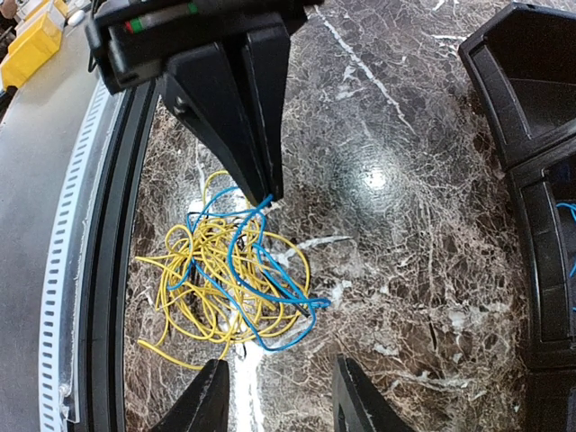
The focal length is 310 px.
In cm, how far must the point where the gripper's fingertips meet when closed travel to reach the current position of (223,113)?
9.8

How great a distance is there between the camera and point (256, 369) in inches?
7.22

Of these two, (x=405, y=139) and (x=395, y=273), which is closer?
(x=395, y=273)

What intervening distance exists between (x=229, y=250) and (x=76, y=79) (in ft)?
1.428

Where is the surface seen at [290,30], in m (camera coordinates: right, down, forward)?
(0.005, -0.087, 0.126)

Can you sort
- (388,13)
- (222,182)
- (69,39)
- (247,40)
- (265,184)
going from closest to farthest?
(247,40)
(265,184)
(222,182)
(388,13)
(69,39)

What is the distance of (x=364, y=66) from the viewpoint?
0.251 metres

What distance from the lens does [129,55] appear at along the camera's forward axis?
0.296ft

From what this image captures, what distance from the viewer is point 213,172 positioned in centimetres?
24.8

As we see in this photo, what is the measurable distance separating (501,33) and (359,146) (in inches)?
6.07

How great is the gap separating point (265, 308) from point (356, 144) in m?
0.135

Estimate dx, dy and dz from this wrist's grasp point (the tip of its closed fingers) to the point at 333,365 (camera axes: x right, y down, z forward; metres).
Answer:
(0.033, 0.039, 0.079)

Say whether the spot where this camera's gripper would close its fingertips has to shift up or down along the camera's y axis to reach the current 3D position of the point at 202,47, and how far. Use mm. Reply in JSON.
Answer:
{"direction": "up", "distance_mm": 115}

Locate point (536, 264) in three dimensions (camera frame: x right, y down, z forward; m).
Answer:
(0.145, 0.027, 0.130)

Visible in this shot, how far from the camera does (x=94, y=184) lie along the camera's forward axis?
280 mm

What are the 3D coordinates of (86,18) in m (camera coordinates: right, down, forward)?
(-0.458, -0.471, 0.529)

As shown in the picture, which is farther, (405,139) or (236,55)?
(405,139)

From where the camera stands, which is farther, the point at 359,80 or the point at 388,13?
the point at 388,13

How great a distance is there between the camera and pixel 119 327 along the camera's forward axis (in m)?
0.220

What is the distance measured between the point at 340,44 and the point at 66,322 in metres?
0.378

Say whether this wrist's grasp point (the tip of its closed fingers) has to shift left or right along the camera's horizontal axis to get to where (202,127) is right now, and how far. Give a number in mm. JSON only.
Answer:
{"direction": "left", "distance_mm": 39}

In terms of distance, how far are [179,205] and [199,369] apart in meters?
0.129

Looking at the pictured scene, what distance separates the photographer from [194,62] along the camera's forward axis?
101mm

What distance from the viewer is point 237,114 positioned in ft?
0.388

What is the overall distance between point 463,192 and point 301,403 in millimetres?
178

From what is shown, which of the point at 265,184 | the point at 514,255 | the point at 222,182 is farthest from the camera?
the point at 222,182

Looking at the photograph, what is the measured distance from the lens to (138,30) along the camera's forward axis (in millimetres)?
90
